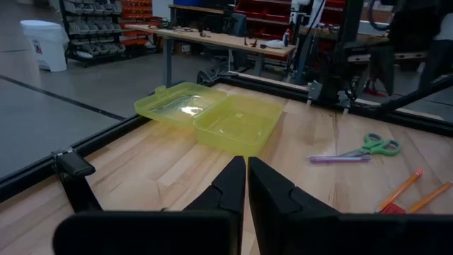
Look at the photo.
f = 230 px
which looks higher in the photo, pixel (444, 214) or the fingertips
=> the fingertips
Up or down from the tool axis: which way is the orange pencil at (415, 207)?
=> down
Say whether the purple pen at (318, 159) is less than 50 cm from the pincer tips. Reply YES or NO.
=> YES
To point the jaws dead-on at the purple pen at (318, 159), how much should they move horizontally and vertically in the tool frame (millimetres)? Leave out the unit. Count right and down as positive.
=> 160, 145
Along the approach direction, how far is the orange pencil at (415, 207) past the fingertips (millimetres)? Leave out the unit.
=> 190
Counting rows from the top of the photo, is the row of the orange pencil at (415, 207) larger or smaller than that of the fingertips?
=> larger
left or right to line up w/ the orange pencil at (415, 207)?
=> right
